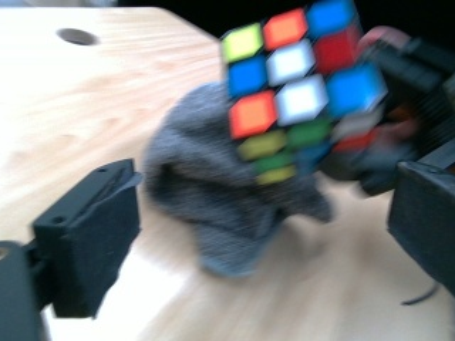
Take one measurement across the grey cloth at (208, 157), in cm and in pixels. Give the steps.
Real size ≈ 12.8 cm
Edge pixels: (170, 109), (272, 238)
Size in pixels = √((272 − 170)² + (238 − 109)²) = 164 px
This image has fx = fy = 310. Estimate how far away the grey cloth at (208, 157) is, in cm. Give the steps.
Distance = focal length × real size ÷ size in pixels = 310 × 12.8 ÷ 164 = 24.2 cm
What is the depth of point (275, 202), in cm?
22.8
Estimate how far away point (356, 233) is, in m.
0.302
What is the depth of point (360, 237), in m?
0.299
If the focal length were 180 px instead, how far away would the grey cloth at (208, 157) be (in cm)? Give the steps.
Distance = focal length × real size ÷ size in pixels = 180 × 12.8 ÷ 164 = 14.0 cm
